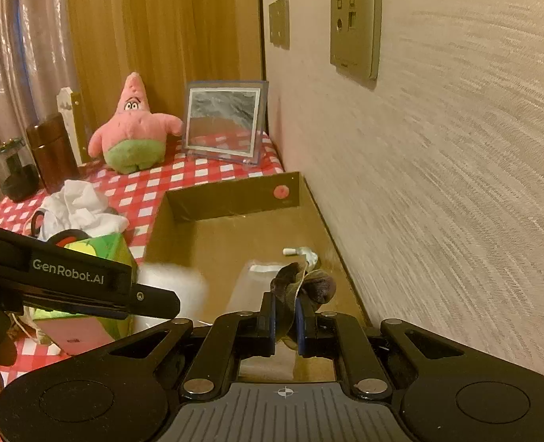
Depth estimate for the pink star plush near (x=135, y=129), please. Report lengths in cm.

59.1cm, roughly.

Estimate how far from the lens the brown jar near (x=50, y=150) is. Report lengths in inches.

22.5in.

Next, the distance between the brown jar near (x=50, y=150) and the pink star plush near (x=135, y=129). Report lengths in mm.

Roughly 248mm.

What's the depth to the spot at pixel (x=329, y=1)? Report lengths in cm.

The depth is 21.4cm.

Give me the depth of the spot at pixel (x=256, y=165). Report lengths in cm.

It's about 60.3cm away.

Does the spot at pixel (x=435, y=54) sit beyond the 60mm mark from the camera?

yes

